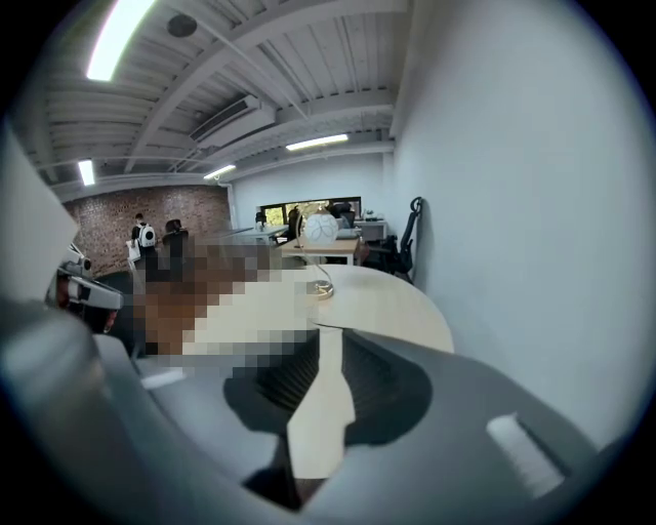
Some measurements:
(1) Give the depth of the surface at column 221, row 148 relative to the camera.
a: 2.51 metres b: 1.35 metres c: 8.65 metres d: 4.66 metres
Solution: a
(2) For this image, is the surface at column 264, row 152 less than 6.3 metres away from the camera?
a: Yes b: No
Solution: a
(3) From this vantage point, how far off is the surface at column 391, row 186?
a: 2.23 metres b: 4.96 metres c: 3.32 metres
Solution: c
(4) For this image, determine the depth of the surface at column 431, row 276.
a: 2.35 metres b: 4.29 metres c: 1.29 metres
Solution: c
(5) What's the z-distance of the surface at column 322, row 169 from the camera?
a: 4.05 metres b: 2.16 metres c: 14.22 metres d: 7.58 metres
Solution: a
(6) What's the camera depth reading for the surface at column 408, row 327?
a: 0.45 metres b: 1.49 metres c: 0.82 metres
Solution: a
